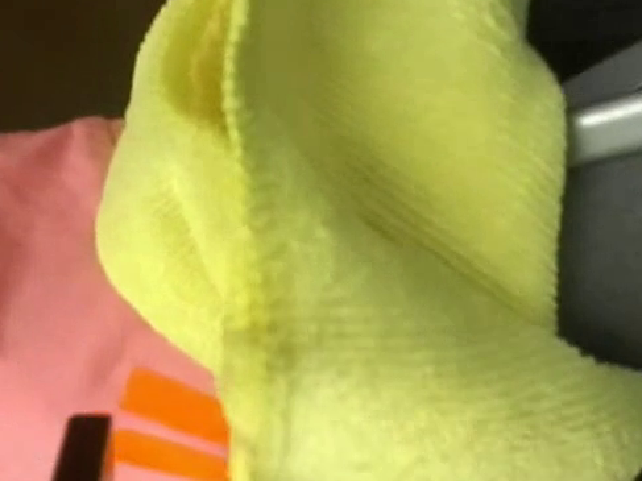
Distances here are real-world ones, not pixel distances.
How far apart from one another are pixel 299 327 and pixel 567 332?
57 millimetres

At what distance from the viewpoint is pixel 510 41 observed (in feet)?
0.501

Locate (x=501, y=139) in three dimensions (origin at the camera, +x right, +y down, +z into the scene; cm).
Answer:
(2.6, -1.5, 15.1)

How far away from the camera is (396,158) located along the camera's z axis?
5.91 inches

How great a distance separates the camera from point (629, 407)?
144mm

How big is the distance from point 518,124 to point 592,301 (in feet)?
0.108

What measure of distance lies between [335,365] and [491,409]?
0.072 ft

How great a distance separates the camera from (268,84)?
0.140 meters

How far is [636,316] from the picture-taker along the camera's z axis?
0.161 metres

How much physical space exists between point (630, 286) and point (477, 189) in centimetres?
3.0

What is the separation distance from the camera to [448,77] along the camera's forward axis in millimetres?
151

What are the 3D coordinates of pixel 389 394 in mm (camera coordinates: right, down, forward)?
(9, 21, 132)

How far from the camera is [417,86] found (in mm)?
151

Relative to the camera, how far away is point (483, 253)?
0.150 meters

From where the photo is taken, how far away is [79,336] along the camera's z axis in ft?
0.680

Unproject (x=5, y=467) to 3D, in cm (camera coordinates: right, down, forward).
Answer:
(-7.3, 5.3, 21.5)
